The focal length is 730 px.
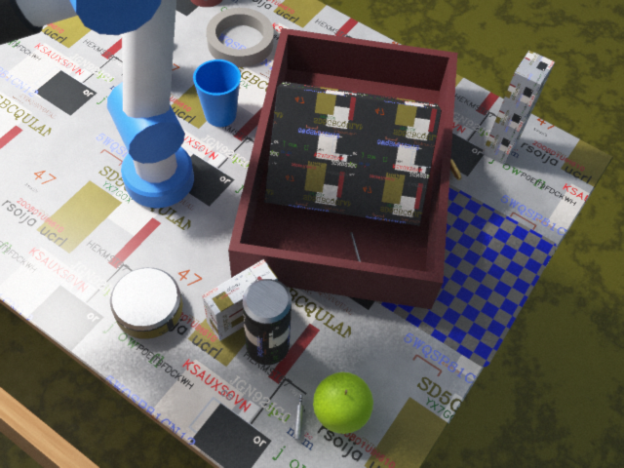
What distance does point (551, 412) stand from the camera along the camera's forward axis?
6.012 ft

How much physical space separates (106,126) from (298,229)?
0.33m

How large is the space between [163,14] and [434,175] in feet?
1.47

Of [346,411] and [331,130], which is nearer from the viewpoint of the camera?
[346,411]

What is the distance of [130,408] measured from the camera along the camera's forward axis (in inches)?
70.46

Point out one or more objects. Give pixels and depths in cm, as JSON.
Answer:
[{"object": "can", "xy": [267, 321], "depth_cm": 77.7}, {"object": "box", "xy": [230, 300], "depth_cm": 84.5}]

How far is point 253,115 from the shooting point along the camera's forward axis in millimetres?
1086

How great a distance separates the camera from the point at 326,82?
3.680 ft

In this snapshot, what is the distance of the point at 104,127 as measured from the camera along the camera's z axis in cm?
106.3

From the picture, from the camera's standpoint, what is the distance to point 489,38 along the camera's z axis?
249.2cm

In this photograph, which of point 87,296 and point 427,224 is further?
point 427,224

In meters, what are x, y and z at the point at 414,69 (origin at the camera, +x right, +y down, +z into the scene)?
(0.153, -0.245, 1.093)

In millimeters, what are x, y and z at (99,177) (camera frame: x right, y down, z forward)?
(-294, -78, 1017)

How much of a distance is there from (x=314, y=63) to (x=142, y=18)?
522 millimetres

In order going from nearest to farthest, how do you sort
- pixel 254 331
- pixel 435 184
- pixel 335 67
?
pixel 254 331, pixel 435 184, pixel 335 67

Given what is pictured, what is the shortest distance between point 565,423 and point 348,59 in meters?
1.18

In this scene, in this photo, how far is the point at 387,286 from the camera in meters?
0.90

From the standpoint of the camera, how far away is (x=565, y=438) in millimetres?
1801
